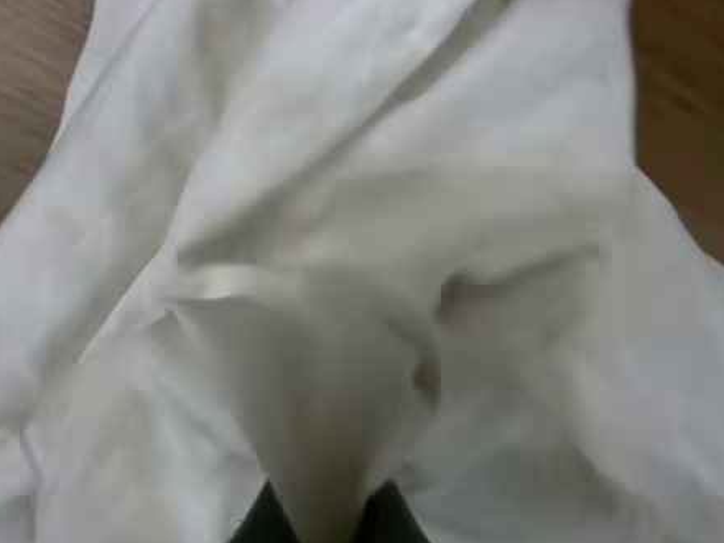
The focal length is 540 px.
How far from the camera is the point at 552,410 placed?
0.173 meters

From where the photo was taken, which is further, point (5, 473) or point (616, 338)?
point (616, 338)

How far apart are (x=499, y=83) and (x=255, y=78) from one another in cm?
7.2

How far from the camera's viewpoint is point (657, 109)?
0.187m

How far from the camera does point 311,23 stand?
0.147 m

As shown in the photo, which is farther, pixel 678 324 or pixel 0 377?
pixel 678 324

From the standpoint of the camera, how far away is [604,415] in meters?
0.176

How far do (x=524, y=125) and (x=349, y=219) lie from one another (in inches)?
2.42

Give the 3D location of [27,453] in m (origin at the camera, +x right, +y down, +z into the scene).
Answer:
(-0.093, 0.051, 0.144)

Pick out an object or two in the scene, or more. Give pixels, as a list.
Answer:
- white cloth [352,265]

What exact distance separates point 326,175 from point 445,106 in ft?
0.134

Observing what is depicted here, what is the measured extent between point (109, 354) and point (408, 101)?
0.110 m

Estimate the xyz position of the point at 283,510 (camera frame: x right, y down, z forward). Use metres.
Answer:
(-0.010, 0.029, 0.065)

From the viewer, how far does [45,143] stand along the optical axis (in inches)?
5.70

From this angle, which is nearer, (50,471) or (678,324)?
(50,471)

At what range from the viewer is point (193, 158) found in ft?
0.483

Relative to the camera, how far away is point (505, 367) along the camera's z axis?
170 millimetres

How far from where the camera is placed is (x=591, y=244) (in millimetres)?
173
